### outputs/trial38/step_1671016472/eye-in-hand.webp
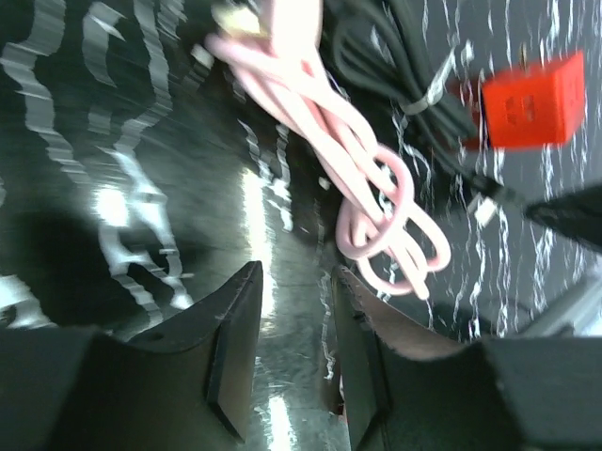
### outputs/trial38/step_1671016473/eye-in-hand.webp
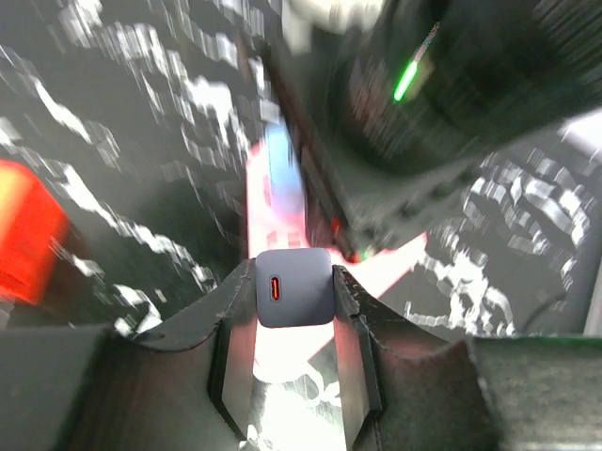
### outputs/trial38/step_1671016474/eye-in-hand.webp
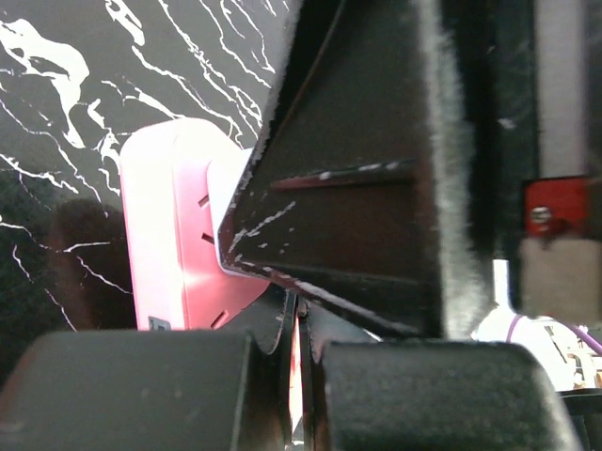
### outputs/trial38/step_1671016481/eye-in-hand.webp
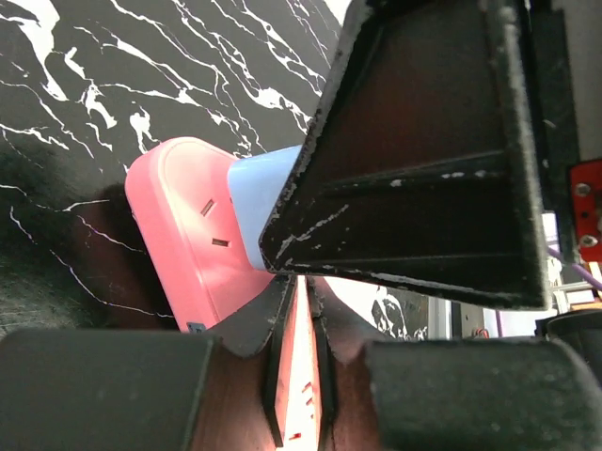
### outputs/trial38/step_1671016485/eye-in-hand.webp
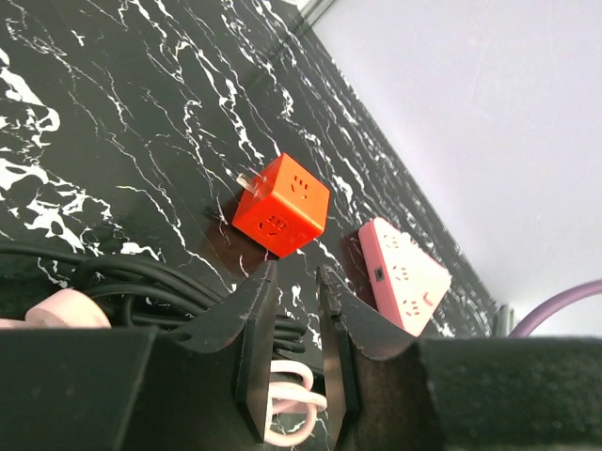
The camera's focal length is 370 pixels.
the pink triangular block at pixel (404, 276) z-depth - 43.1 centimetres
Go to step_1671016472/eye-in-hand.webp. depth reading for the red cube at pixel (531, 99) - 28.9 centimetres
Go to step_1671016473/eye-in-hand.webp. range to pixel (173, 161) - 26.9 centimetres
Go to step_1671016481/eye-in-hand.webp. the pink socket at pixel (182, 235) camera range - 12.8 centimetres
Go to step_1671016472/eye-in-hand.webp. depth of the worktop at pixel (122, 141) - 14.1 centimetres
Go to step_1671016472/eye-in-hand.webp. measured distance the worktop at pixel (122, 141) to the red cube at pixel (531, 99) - 30.1 centimetres
